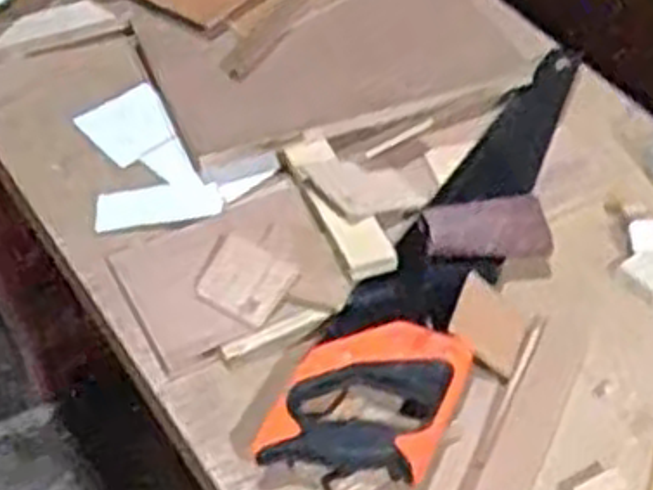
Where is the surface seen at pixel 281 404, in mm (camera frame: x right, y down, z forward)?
(-31, 109, 763)

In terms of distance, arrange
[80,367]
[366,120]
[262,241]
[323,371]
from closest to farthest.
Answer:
[323,371]
[262,241]
[366,120]
[80,367]

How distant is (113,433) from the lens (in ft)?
5.577

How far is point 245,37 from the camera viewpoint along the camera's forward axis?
104.7cm

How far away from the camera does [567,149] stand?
38.09 inches

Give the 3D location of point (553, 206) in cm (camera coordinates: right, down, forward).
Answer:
(18.7, -3.1, 91.2)

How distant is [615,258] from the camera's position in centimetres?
89.0

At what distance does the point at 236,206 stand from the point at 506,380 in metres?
0.272

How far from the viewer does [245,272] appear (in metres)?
0.865

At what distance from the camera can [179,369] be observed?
836 mm

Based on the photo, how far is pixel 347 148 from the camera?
95.9cm

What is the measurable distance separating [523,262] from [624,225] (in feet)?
0.367

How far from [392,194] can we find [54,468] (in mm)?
952

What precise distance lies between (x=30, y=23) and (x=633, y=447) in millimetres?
675

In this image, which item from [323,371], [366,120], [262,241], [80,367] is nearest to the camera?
[323,371]

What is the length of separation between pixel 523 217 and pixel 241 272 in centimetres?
23.0

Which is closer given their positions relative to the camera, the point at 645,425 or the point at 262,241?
the point at 645,425

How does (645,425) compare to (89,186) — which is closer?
(645,425)

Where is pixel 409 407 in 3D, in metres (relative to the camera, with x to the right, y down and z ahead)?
(0.061, 0.119, 0.812)

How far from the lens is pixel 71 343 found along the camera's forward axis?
1789 millimetres

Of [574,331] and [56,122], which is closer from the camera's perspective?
[574,331]

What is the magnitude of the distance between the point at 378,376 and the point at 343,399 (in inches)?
1.26

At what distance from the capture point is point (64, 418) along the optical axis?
1712mm
